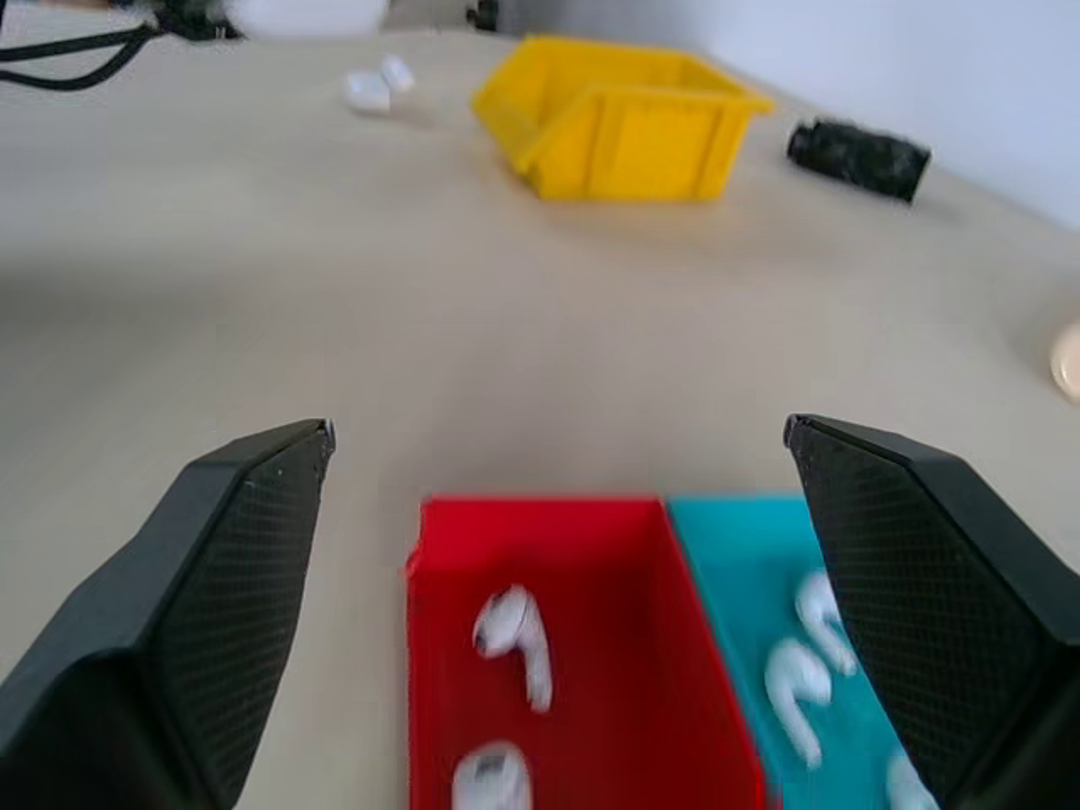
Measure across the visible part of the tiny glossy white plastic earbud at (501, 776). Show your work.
True size: about 1.8 cm
Edges: (454, 776), (529, 776)
Size in the image = 529 - 454 = 75 px
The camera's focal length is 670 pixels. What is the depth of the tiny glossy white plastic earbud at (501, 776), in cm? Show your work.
Depth = focal length * true size / size in the image = 670 * 1.8 / 75 = 16.1 cm
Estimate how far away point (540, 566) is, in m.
0.217
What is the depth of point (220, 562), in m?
0.066
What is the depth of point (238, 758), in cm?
6.8
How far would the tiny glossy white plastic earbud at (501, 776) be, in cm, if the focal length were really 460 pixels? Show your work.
Depth = focal length * true size / size in the image = 460 * 1.8 / 75 = 11.0 cm
